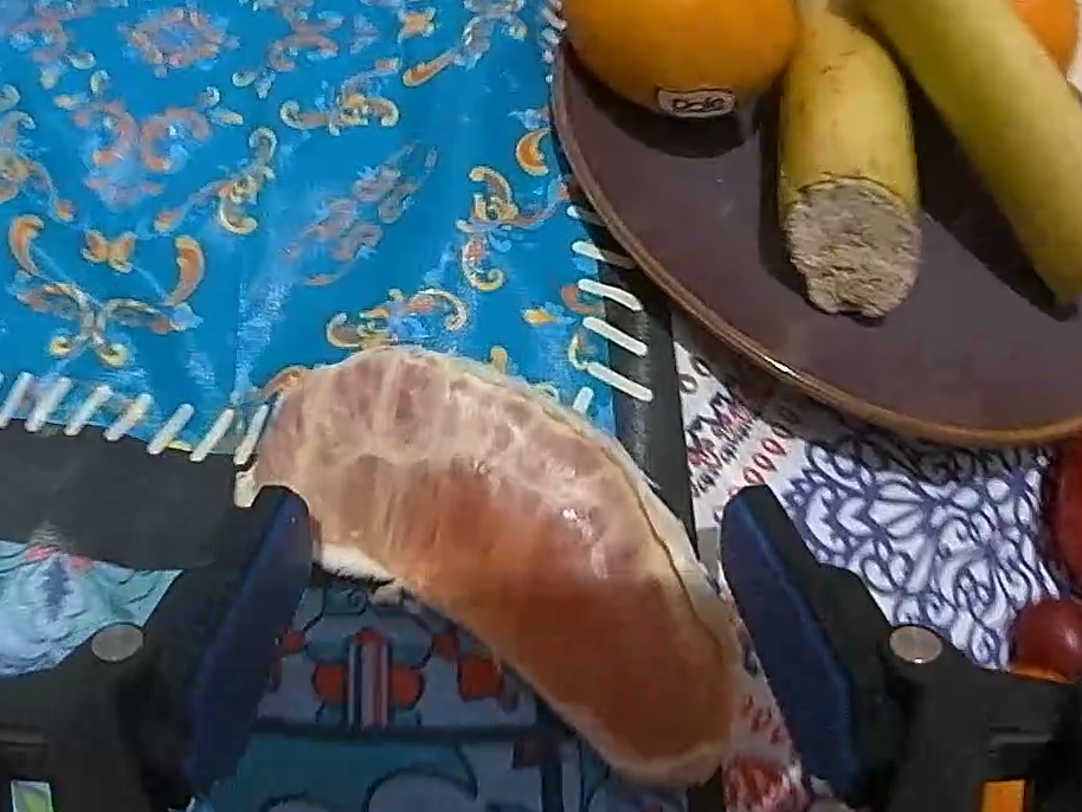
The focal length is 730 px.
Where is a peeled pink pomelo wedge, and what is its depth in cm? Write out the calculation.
Pixel: (519, 554)
Edge pixels: (465, 630), (602, 433)
Apparent span = sqrt((602 - 465)^2 + (630 - 433)^2) = 240 px
True span: about 4.3 cm
Distance = focal length * true span / apparent span = 730 * 4.3 / 240 = 13.1 cm
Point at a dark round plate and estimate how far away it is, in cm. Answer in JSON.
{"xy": [968, 329], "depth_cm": 15.9}
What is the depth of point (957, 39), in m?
0.15
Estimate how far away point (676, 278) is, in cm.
14.7
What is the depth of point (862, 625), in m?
0.07
